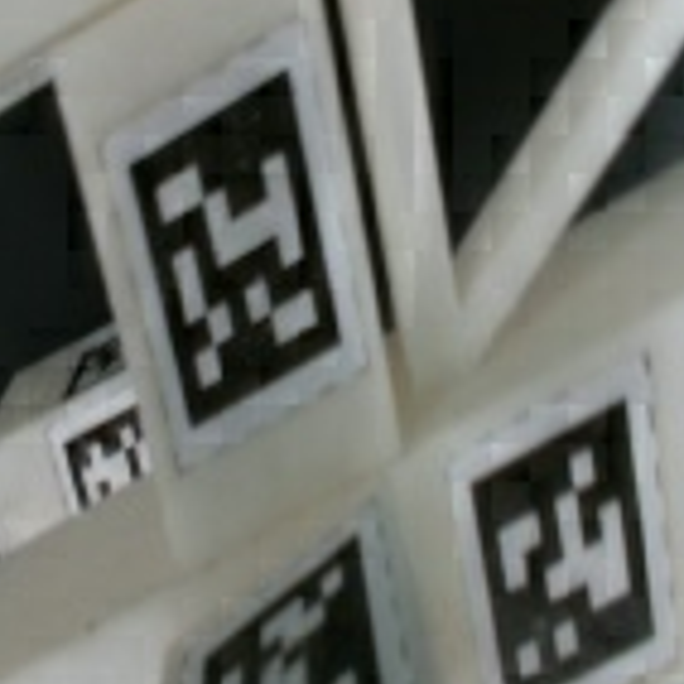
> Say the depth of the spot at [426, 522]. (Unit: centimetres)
The z-distance from the camera to the spot at [426, 522] is 10.2 cm.
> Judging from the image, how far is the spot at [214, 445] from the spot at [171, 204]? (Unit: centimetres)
From the spot at [214, 445] to the spot at [171, 204] it is 1.9 cm.
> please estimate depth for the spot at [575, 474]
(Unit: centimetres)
Seen from the camera, the spot at [575, 474] lies at a depth of 10.2 cm.
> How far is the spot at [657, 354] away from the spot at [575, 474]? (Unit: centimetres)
The distance from the spot at [657, 354] to the spot at [575, 474] is 1.3 cm.
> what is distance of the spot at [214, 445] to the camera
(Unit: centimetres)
Relative to the camera, the spot at [214, 445] sits at a depth of 10.0 cm.
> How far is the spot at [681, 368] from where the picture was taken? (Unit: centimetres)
Looking through the camera, the spot at [681, 368] is about 10.1 cm away.
